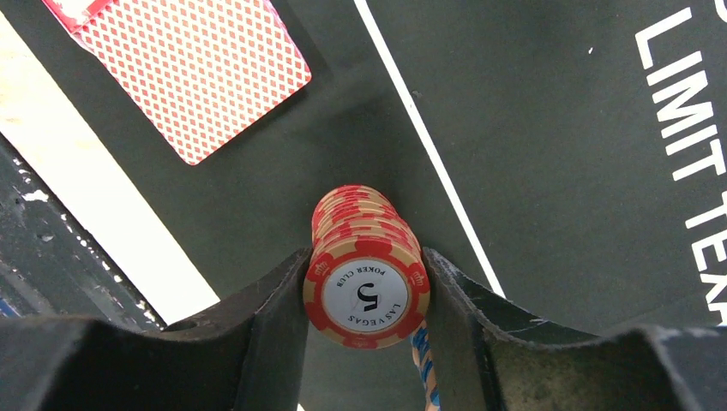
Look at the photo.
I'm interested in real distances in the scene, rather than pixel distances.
The distance separating the point at column 316, row 193 and the point at column 279, row 298 is roughly 0.087 m.
The distance separating the point at column 656, row 121 and the point at column 94, row 308 is roughly 0.286 m.
The distance separating the point at column 210, row 207 and the point at column 465, row 367 is roughly 0.141 m.
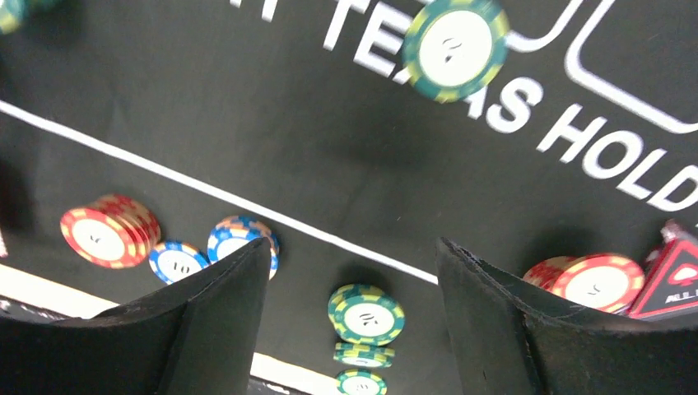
The distance separating the point at column 287, row 45 and the point at column 495, row 104 is roughly 0.091 m.
The distance separating the point at column 480, row 351 and the point at column 155, row 72 is roughly 0.171 m.
The distance separating the point at column 231, row 169 and the point at column 244, row 36 is roughly 0.065 m.
